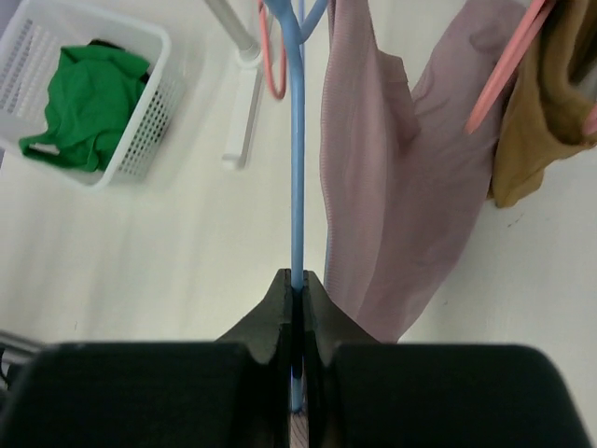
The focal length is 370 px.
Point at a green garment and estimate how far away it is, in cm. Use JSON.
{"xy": [96, 88], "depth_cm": 54.0}
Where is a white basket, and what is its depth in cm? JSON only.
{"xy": [44, 25], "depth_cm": 64.6}
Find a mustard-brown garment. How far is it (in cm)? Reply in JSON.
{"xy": [546, 116], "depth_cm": 26.6}
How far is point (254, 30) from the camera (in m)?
0.58
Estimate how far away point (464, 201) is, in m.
0.43
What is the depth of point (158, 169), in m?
0.61
